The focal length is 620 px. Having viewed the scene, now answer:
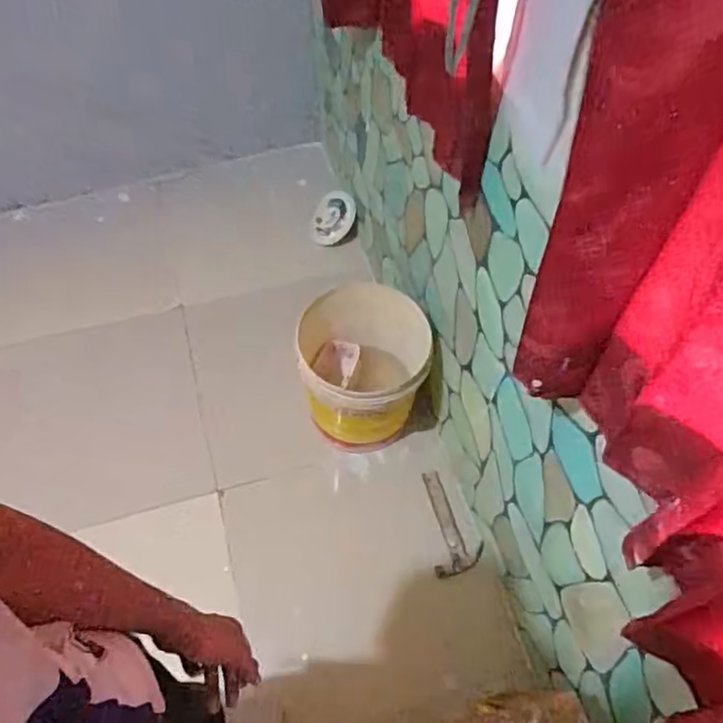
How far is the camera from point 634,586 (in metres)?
0.882

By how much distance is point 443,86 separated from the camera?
42.15 inches

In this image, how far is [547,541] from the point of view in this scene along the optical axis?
110.1 centimetres

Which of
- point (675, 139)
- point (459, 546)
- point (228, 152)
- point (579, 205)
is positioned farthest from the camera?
point (228, 152)

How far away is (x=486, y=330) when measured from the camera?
1.169 meters

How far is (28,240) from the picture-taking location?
198.1 cm

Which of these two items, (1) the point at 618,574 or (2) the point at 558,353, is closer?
(2) the point at 558,353

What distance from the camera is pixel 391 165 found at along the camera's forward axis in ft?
4.705

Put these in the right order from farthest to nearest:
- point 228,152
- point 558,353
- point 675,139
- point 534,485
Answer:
point 228,152 > point 534,485 > point 558,353 > point 675,139

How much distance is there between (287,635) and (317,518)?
28.0 cm

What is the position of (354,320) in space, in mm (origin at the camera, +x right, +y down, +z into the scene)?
(-18, -101, 1533)

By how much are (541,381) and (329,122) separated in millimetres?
1308

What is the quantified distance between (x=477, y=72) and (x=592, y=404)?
541 mm

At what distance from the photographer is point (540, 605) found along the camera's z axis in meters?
1.212

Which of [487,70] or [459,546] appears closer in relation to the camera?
[487,70]

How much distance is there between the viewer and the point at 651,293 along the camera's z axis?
63.0 cm

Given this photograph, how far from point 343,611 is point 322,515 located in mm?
236

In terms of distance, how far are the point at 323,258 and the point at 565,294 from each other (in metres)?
1.327

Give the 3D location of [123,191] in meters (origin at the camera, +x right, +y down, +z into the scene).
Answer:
(-0.798, -0.569, 2.079)

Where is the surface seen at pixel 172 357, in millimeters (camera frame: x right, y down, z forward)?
(-532, -11, 1746)

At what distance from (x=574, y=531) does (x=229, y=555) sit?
0.840 meters

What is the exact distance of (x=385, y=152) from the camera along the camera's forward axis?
4.774 feet

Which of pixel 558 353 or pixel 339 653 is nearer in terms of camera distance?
pixel 558 353
